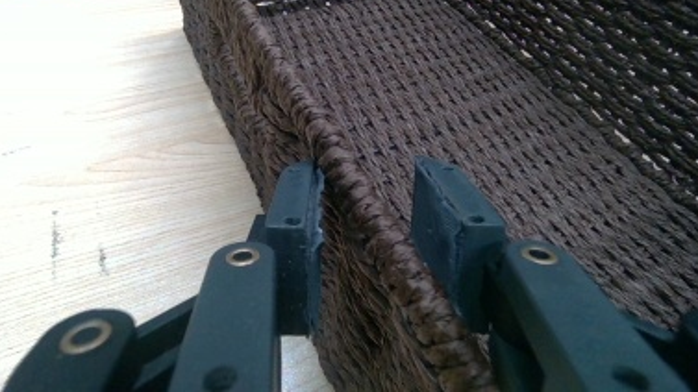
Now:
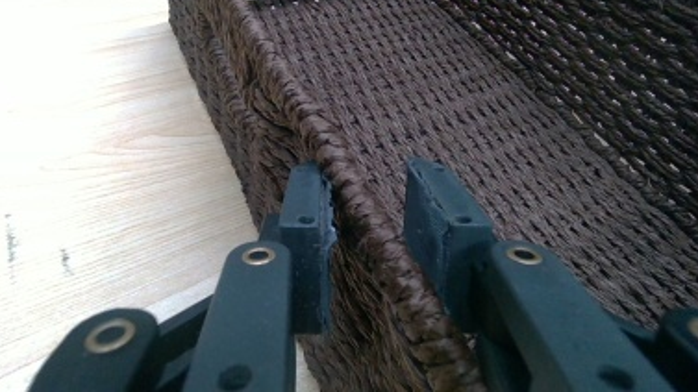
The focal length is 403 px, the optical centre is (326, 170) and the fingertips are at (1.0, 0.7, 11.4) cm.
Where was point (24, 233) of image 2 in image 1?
[68, 231]
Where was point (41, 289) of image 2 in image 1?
[79, 286]
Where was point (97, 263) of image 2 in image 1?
[131, 265]
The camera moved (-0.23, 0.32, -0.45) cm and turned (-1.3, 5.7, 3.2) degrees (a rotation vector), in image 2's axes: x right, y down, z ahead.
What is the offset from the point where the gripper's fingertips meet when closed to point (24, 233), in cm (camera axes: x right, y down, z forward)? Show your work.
Match in image 1: (68, 231)
Lens distortion: small, but the parallax is too slight for a reliable depth
Depth ~ 19.6 cm
Right of the camera = (x - centre x) * depth / focal length = (24 - 326) * 19.6 / 403 = -14.7 cm
Down from the camera = (y - centre y) * depth / focal length = (233 - 170) * 19.6 / 403 = 3.1 cm
Offset = (right, down, depth) - fingertips = (-14.7, 3.1, 19.6) - (1.0, 0.7, 11.4) = (-15.7, 2.4, 8.2) cm
Would closing now pinch that exact spot? no
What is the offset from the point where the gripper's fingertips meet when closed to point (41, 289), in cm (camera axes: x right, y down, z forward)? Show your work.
Match in image 1: (79, 286)
Lens distortion: small
Corrected for the turn = (79, 286) rotated by (1.3, -5.7, -3.2) degrees = (29, 299)
Disparity in x = 29 - 41 = -12 px
Pixels from centre = 29 - 326 = -297 px
Depth = (focal length * move right - pixels from centre * move ahead) / disparity = (403 * (-0.23) - (-297) * (-0.45)) / (-12) = (-92.69 - 133.65) / (-12) = -226.34 / (-12) = 18.9 cm
Right of the camera ~ -13.5 cm
Down from the camera ~ 5.7 cm
Offset = (right, down, depth) - fingertips = (-13.5, 5.7, 18.9) - (1.0, 0.7, 11.4) = (-14.5, 5.0, 7.5) cm
Would closing now pinch that exact spot? no
